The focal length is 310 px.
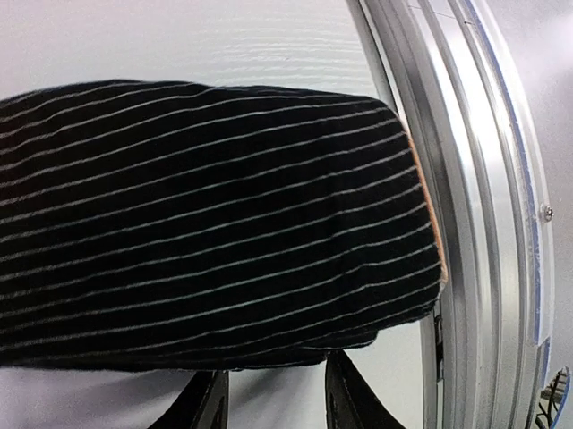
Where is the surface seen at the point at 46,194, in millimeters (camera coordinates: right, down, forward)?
(-68, -4, 72)

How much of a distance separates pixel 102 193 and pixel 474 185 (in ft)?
0.485

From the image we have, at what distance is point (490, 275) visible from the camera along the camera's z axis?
0.401ft

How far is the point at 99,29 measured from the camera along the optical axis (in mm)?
90

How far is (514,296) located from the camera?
0.127m

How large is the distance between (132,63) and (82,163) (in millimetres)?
43

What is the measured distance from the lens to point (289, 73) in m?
0.111

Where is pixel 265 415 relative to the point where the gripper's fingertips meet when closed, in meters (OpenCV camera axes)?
(-0.005, 0.026, 0.006)

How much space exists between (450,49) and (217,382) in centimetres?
17.5

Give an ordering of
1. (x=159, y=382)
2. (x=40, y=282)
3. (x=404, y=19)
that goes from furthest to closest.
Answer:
(x=404, y=19) > (x=159, y=382) > (x=40, y=282)

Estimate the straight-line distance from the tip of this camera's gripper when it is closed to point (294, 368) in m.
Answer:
0.014

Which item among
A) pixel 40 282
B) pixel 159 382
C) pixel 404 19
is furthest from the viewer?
pixel 404 19

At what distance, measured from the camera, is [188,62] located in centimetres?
9.9

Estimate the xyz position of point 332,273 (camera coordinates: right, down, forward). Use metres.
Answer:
(0.015, 0.018, 0.083)

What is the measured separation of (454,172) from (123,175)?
13.2 cm

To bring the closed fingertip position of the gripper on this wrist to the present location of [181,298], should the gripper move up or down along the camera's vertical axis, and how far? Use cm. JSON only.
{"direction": "up", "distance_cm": 3.0}

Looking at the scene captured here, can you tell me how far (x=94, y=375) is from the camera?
82 mm

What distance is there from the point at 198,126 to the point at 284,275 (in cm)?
5.0

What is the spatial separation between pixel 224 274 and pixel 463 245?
0.110 m

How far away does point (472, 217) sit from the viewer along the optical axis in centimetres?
12.1

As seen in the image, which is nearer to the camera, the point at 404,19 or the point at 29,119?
the point at 29,119

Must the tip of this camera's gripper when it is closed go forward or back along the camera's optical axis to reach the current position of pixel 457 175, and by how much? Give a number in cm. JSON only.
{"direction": "forward", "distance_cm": 2.9}

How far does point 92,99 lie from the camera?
0.083 m

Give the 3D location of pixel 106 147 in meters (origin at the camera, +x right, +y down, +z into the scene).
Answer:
(-0.050, -0.018, 0.079)

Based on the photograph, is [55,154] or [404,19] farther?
[404,19]

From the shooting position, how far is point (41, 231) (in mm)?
69
